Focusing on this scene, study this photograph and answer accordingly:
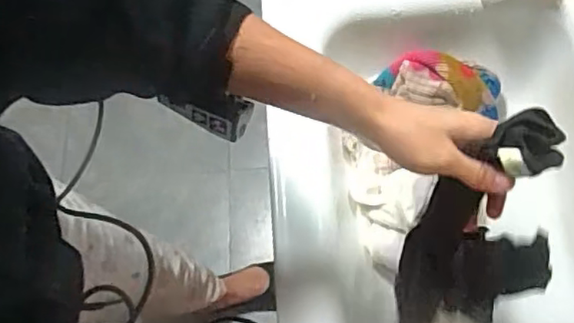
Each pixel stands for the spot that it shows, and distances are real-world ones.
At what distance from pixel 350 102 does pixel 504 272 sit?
219 mm

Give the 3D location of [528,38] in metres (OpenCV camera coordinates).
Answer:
(0.300, -0.153, 0.705)

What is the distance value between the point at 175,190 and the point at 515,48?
0.962m

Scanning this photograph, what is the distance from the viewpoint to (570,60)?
27.09 inches

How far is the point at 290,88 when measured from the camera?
43.7 cm

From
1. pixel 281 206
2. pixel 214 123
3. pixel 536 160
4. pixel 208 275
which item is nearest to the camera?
pixel 536 160

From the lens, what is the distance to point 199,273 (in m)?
1.223

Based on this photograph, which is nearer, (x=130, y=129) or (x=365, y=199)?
(x=365, y=199)

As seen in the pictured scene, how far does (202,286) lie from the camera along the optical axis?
3.965 ft

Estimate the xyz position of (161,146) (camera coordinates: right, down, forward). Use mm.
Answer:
(-297, -41, 1521)

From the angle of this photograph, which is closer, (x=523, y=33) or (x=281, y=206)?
(x=281, y=206)

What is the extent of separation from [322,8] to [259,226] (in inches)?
29.83

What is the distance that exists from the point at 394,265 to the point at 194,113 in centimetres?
31.6

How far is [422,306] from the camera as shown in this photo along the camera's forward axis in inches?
22.17

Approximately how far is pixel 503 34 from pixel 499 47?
1.8cm

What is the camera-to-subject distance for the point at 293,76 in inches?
16.98

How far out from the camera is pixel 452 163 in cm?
42.3

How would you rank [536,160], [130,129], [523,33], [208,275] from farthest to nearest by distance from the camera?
[130,129] → [208,275] → [523,33] → [536,160]

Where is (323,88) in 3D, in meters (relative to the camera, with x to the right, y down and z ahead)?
(0.027, -0.053, 0.432)

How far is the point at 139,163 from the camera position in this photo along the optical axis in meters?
1.509

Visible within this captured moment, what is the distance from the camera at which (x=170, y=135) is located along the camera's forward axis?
1.525m

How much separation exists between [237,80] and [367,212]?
0.305 metres

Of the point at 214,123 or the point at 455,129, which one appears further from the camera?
the point at 214,123
